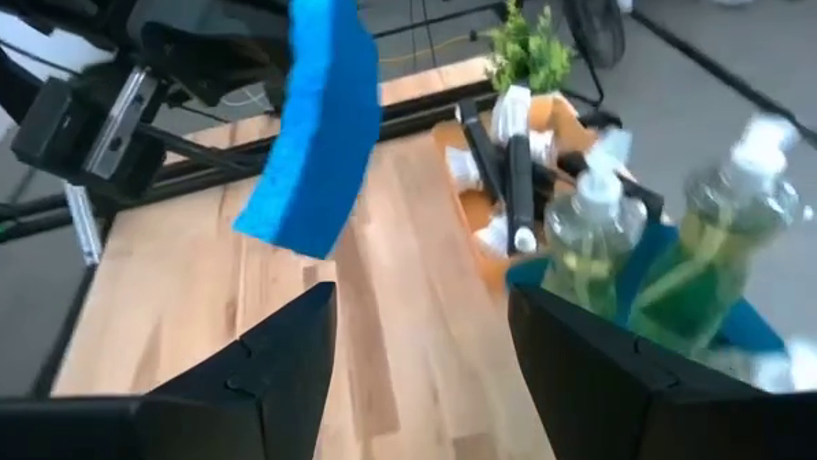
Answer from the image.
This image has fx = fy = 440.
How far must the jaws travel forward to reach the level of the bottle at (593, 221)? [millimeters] around 176 mm
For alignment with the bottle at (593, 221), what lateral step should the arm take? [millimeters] 123 mm to the right
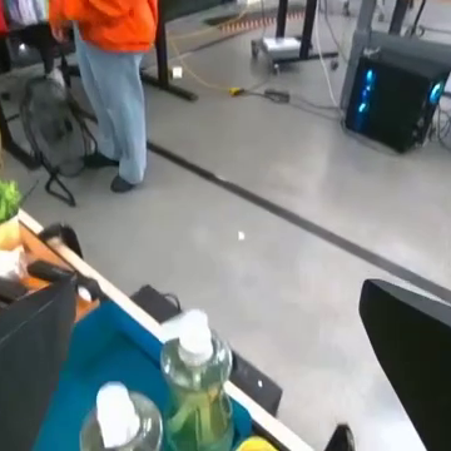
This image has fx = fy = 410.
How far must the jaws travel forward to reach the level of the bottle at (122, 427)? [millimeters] around 113 mm
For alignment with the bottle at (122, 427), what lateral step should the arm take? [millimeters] 56 mm to the left
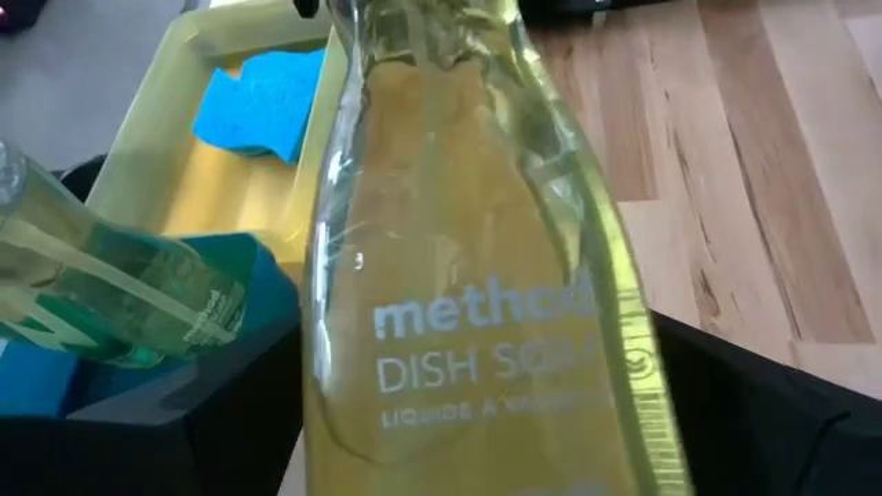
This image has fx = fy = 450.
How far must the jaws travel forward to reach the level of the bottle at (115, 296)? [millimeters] around 113 mm
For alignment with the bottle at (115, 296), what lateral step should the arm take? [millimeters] 183 mm to the left
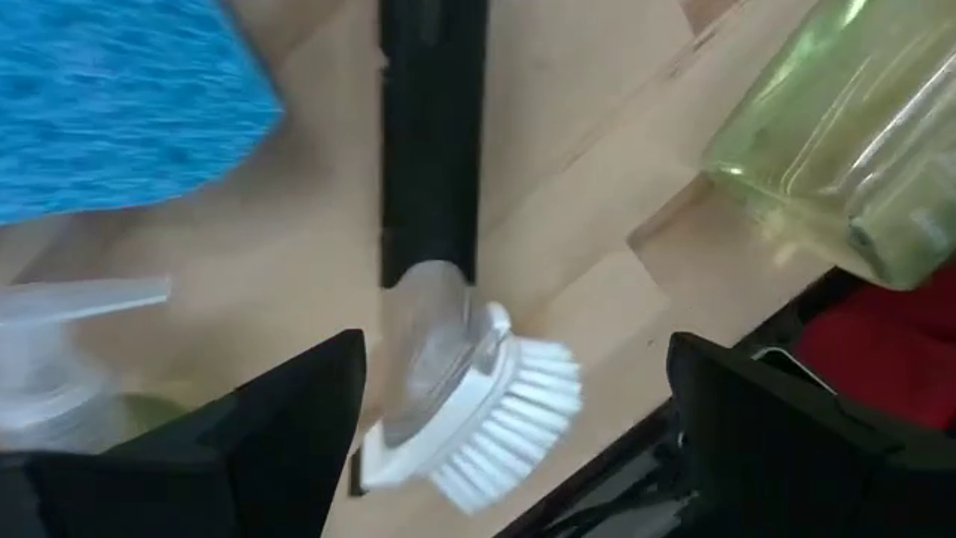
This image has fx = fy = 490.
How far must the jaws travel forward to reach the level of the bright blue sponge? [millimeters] around 17 mm
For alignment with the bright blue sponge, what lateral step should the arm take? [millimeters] 87 mm to the left
